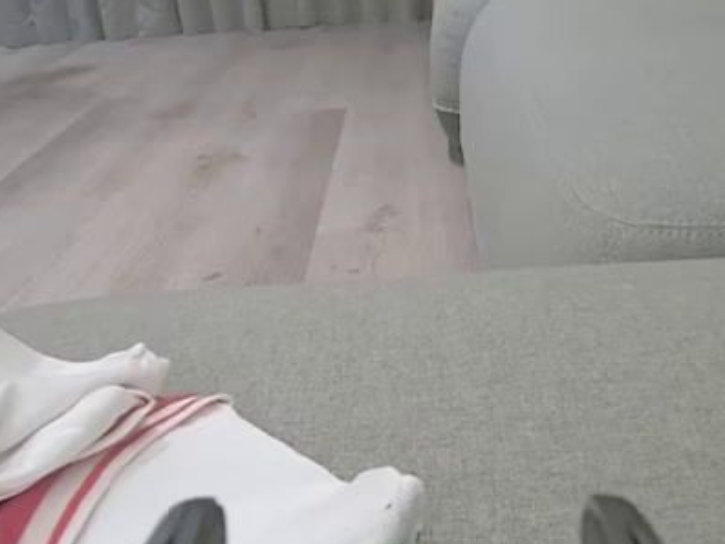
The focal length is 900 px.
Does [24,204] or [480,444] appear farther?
[24,204]

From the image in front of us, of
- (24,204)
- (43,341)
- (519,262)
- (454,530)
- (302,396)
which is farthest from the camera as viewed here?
(24,204)

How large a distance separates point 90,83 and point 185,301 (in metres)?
2.698

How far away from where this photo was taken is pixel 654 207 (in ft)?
2.000

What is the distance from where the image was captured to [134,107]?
103.72 inches

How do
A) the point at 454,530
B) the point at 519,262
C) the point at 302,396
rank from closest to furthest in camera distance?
1. the point at 454,530
2. the point at 302,396
3. the point at 519,262

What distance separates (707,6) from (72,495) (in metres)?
1.078

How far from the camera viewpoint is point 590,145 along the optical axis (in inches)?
28.46

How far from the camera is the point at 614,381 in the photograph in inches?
12.21

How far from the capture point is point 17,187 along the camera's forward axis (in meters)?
2.003

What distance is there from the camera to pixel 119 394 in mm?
278

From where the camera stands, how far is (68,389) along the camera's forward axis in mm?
281

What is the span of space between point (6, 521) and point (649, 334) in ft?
0.785

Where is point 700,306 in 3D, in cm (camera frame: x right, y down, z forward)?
(14.0, 1.4, 36.9)

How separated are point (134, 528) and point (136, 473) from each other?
2.5 cm

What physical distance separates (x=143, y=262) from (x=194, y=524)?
1.486 meters

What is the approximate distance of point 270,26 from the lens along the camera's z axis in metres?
3.777

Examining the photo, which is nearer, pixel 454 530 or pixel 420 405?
pixel 454 530

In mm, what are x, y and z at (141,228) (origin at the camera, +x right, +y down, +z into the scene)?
(-400, -74, 1698)

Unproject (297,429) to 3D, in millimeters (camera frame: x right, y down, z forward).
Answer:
(-22, 54, 305)

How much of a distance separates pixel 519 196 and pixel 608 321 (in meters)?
0.455

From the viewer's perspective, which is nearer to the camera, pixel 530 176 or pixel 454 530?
pixel 454 530

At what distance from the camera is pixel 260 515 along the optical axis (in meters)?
0.248
